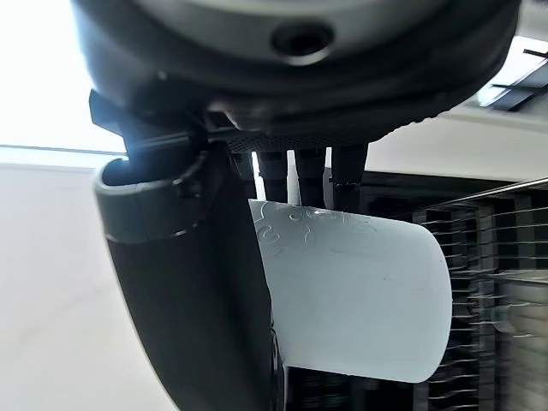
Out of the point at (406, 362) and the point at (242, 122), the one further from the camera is the point at (406, 362).
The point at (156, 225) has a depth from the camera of 5 centimeters.
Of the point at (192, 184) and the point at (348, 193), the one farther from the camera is the point at (348, 193).
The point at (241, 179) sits 7 centimeters from the camera.
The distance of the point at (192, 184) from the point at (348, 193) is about 11 centimeters.
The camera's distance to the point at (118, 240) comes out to 6 centimeters.
